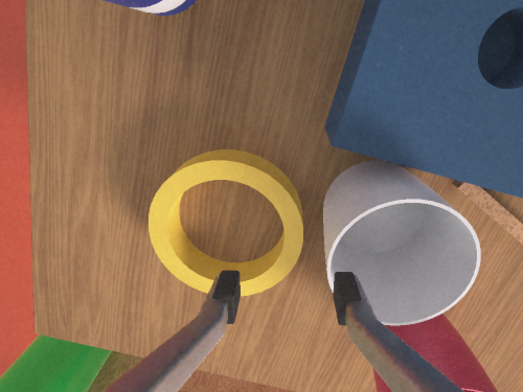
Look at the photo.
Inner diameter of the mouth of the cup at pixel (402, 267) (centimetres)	7
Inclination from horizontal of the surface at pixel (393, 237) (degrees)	0
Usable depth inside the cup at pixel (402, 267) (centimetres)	6
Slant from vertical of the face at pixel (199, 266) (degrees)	0
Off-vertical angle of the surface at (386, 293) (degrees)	2
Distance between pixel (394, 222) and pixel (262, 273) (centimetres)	10
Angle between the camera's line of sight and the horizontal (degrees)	66
